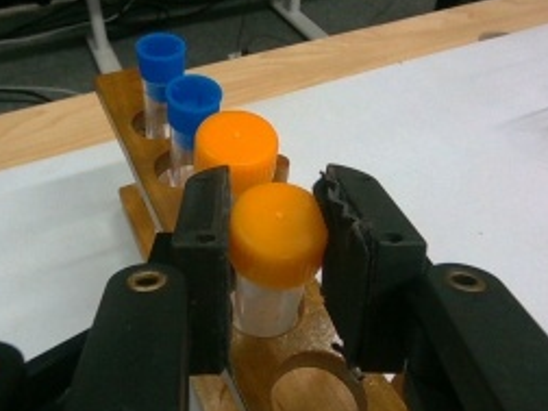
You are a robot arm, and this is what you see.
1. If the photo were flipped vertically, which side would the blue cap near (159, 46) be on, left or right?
left
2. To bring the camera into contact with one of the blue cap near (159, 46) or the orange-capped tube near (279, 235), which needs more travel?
the blue cap
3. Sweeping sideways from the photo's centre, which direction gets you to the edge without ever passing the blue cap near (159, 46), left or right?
right
